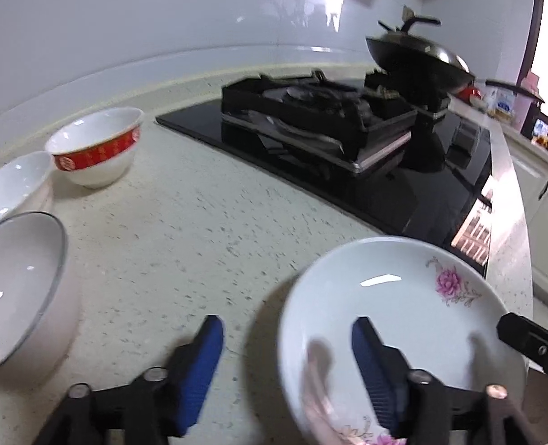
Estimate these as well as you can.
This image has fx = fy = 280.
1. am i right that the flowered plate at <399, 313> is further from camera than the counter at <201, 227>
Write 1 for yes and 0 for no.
0
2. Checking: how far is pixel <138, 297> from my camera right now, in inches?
I'd estimate 5.9 inches.
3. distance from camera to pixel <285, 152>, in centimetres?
Looks like 29.2 centimetres.
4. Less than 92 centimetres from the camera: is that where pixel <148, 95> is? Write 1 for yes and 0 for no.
1
